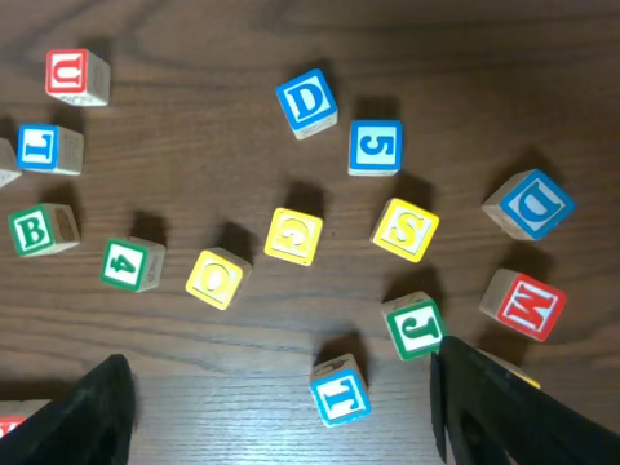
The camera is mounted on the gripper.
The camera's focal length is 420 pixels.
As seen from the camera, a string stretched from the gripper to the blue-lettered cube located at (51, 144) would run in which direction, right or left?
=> left
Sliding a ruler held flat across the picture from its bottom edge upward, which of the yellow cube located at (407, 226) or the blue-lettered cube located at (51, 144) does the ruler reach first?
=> the yellow cube
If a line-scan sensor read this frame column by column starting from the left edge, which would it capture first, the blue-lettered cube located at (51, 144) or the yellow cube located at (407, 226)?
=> the blue-lettered cube
